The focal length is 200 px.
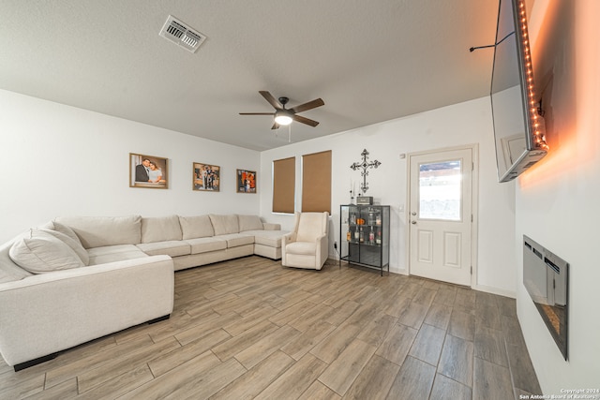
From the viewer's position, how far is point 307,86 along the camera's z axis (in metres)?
2.64

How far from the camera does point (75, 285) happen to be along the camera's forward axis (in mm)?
1672

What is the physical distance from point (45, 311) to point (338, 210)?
4.02m

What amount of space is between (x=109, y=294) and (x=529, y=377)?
131 inches

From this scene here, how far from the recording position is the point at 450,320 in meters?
2.15

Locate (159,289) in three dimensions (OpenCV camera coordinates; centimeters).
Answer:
(-142, 91, 207)

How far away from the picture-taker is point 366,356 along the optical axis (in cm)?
164

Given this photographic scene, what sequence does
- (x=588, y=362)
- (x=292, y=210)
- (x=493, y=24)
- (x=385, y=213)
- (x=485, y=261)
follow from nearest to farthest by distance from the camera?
(x=588, y=362) → (x=493, y=24) → (x=485, y=261) → (x=385, y=213) → (x=292, y=210)

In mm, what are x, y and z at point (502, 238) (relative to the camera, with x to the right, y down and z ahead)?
(2688, 509, 2711)

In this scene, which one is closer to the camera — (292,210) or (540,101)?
(540,101)

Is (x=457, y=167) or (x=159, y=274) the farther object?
(x=457, y=167)

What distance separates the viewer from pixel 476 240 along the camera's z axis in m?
2.89

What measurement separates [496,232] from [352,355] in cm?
261

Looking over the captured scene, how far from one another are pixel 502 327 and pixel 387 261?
65.9 inches

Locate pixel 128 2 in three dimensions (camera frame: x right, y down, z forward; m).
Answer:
(-1.31, -1.52, 1.57)

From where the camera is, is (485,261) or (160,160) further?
(160,160)

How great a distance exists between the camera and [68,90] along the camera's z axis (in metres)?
2.81

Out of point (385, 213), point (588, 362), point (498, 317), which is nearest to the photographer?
point (588, 362)

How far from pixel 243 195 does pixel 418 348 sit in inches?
194

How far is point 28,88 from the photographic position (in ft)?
9.11

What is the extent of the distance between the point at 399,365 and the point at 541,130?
5.67ft

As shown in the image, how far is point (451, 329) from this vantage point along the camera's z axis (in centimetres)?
200

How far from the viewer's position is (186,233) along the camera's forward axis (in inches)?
167
